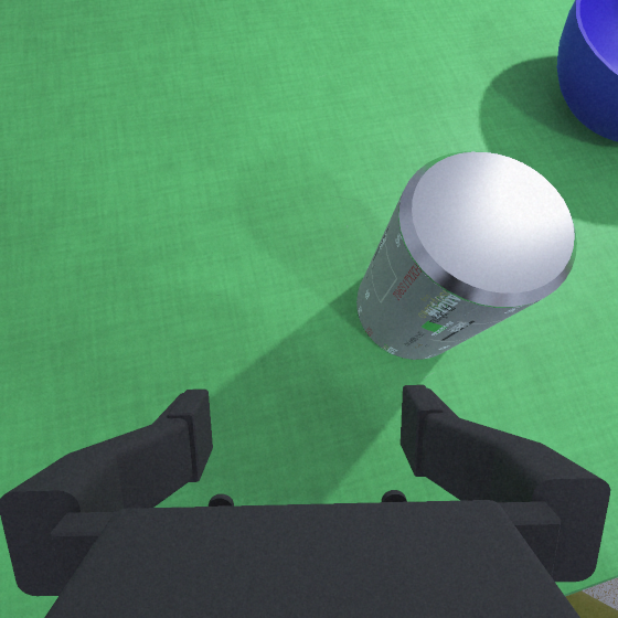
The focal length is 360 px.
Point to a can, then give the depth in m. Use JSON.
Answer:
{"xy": [464, 254], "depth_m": 0.138}

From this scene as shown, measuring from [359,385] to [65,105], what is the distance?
0.323 m

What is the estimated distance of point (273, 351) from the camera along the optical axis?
0.234 m

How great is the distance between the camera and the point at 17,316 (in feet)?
0.767

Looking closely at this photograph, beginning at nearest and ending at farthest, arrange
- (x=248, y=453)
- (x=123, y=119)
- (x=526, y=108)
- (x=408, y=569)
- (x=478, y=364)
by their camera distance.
(x=408, y=569) → (x=248, y=453) → (x=478, y=364) → (x=123, y=119) → (x=526, y=108)

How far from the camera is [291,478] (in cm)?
20.9

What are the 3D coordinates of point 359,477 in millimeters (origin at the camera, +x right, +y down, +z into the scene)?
(30, 99, 211)

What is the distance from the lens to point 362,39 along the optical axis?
13.19 inches

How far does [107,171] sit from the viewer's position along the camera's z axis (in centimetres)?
27.4

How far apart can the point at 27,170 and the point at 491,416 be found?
1.226 feet

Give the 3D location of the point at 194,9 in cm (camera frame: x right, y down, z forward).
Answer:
(-10.8, -28.3, 33.8)

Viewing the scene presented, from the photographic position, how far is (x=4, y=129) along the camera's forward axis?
282 mm

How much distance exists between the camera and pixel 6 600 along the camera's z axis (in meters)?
0.185

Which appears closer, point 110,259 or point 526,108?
point 110,259

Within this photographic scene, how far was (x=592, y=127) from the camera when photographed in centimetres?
29.0

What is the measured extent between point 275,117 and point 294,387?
8.76 inches

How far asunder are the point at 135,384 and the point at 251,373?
7.2 centimetres

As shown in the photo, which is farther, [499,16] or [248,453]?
[499,16]
